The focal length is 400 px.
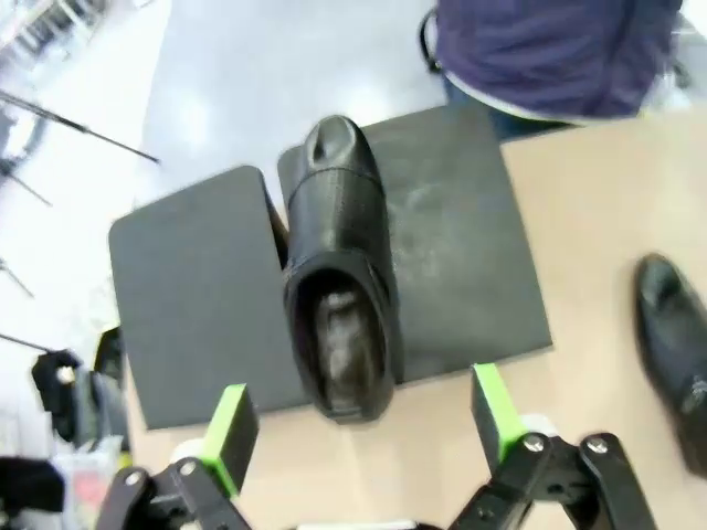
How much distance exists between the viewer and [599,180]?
1.379ft

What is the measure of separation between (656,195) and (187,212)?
0.553 meters

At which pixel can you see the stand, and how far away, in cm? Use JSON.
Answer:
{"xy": [442, 254], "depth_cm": 35.0}

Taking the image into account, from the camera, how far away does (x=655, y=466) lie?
1.016 feet

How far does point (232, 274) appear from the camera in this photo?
0.380m

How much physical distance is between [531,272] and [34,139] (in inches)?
147.10

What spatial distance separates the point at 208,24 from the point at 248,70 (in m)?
0.802

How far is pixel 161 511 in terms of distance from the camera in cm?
9.3

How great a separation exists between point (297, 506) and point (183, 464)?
350 mm

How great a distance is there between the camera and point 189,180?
1797 millimetres

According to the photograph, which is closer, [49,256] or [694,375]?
[694,375]

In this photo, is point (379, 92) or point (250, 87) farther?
point (250, 87)

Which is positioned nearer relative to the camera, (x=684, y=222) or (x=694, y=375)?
(x=694, y=375)

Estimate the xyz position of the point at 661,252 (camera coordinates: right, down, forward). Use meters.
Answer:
(0.355, -0.024, 0.376)

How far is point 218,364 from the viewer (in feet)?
1.237

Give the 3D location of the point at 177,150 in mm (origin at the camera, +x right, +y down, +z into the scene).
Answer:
(-950, -640, 1898)

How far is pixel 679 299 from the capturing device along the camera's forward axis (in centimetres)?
32.4

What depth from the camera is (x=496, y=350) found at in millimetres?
336
